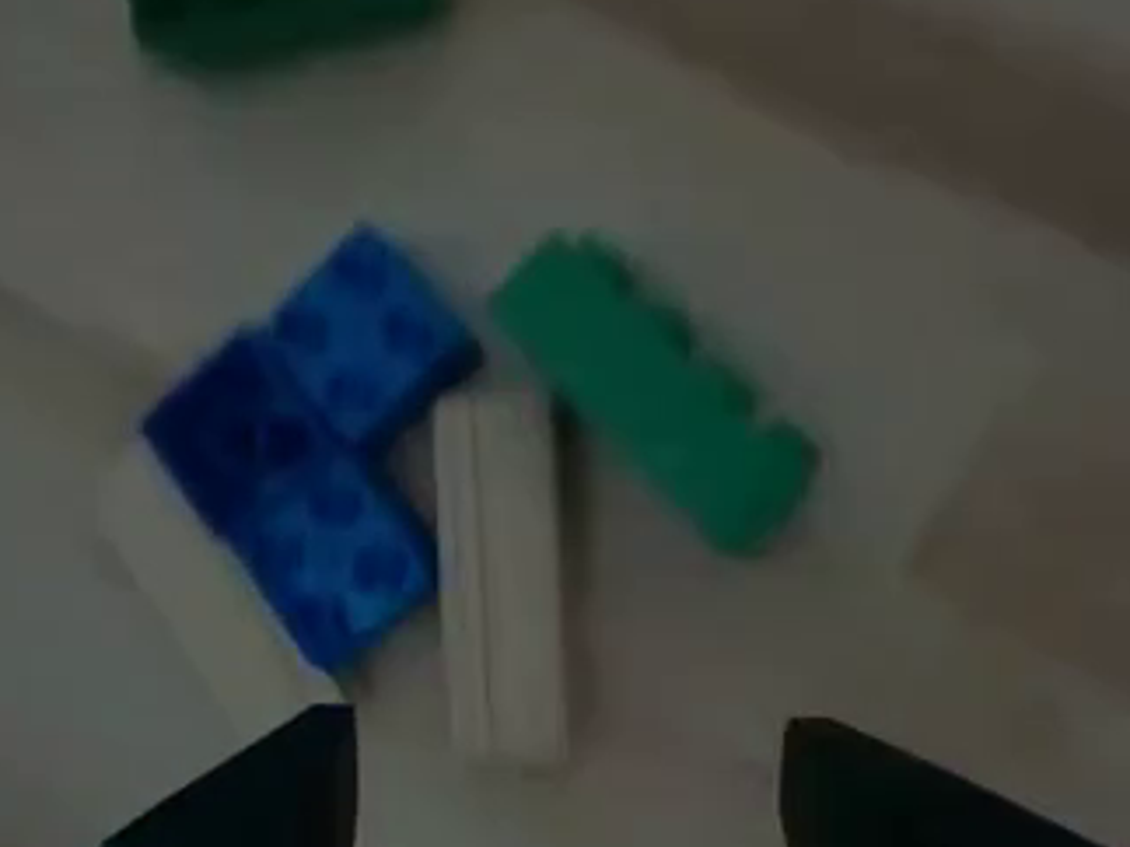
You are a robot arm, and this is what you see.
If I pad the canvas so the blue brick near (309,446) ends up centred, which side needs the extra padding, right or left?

left

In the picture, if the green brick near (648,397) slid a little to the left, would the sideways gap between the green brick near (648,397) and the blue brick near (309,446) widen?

no

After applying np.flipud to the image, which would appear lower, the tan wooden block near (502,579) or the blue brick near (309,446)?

the blue brick

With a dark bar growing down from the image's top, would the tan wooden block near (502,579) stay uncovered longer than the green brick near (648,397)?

yes

